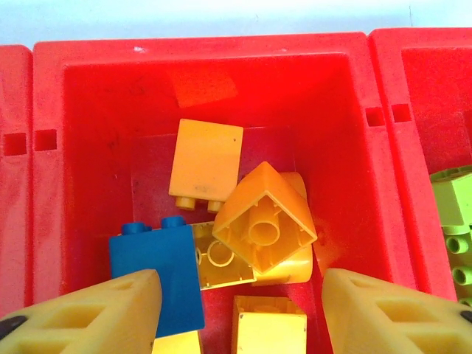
With respect to the gripper's fingertips, which is closer: the red tray at [15, 57] or the blue lego at [164, 250]?
The blue lego
Is the orange-yellow lego at [264, 221] located at a straight-line distance greater than 2 inches from the gripper's fingertips? (yes/no)
No
